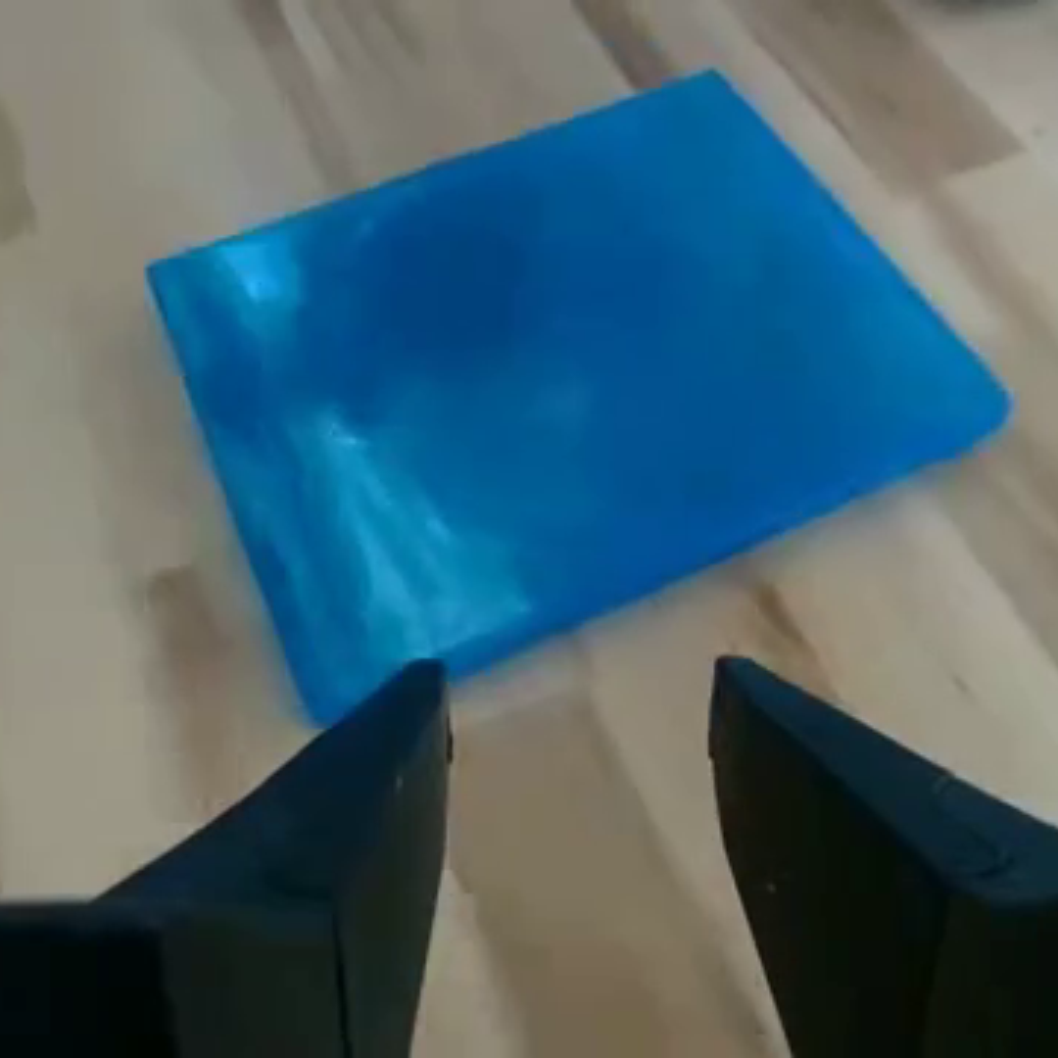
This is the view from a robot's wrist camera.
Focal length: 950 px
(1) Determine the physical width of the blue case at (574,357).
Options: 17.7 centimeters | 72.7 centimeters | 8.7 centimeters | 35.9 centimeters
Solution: 17.7 centimeters
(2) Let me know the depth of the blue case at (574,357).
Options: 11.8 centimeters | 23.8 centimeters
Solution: 23.8 centimeters
